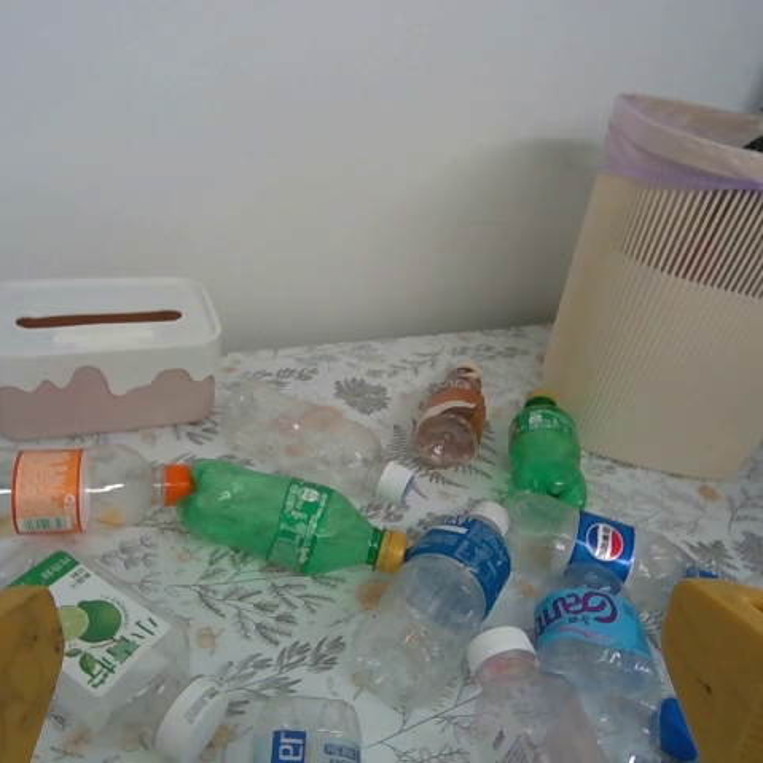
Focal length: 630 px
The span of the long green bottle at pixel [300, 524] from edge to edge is 5.9 cm.
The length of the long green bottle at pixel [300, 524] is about 15.4 cm.
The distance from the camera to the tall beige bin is 50.4 cm.
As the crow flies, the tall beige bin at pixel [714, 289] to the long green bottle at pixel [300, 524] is 38.0 cm.
